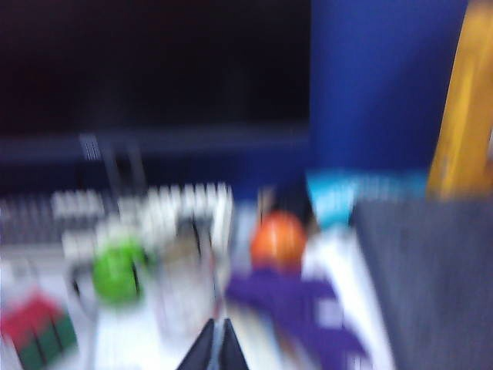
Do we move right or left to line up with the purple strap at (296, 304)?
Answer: Pretty sure it's right.
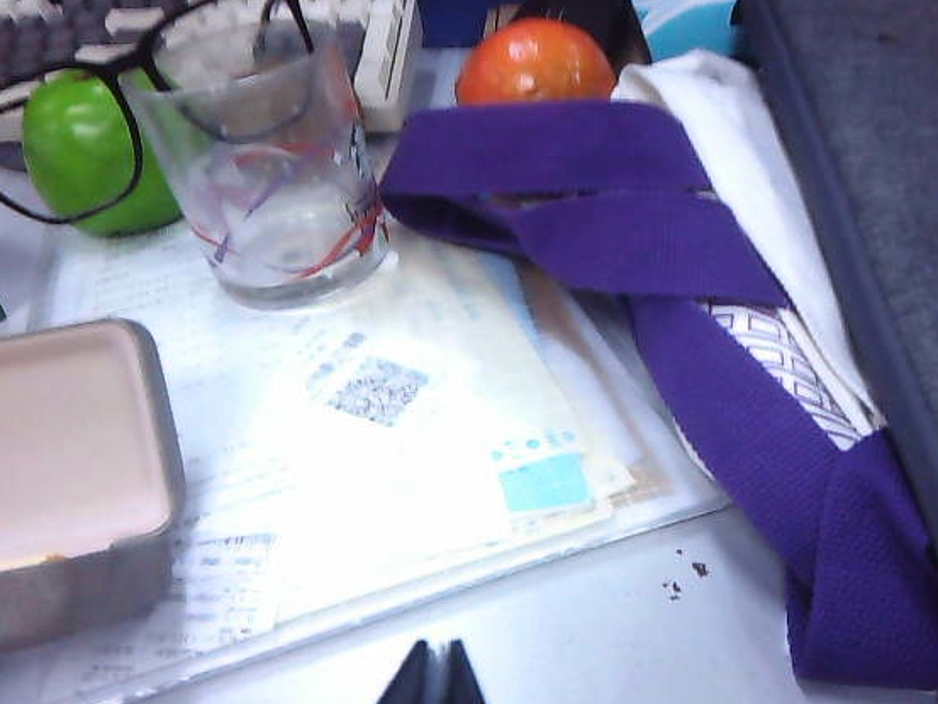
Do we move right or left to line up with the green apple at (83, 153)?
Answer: Pretty sure it's left.
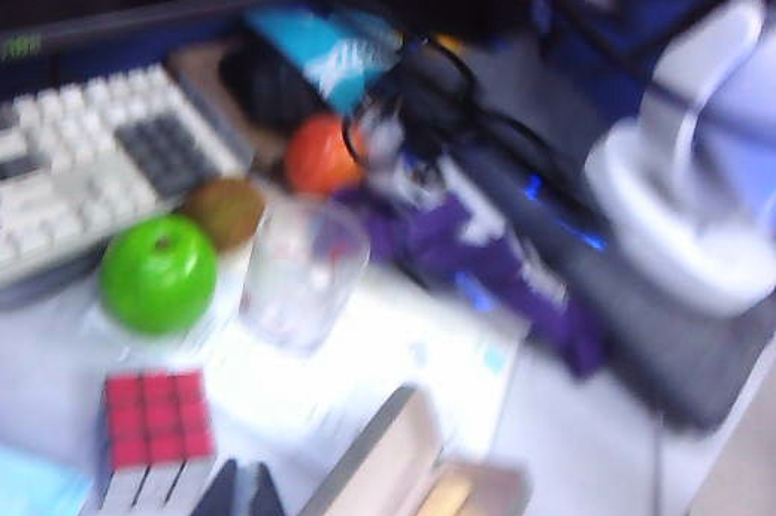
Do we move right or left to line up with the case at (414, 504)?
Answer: Pretty sure it's right.
